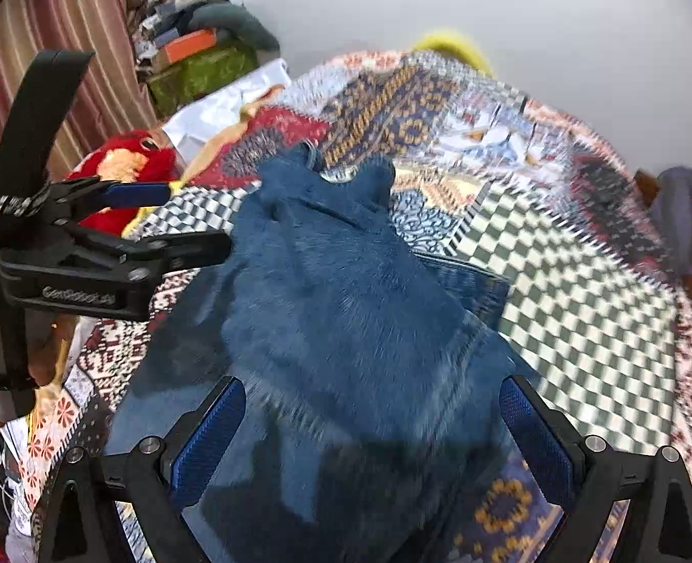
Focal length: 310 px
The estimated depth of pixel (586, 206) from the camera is 28 cm.
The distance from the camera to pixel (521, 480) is 16 cm.
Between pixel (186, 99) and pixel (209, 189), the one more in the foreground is pixel (209, 189).
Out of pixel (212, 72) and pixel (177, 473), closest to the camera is pixel (177, 473).
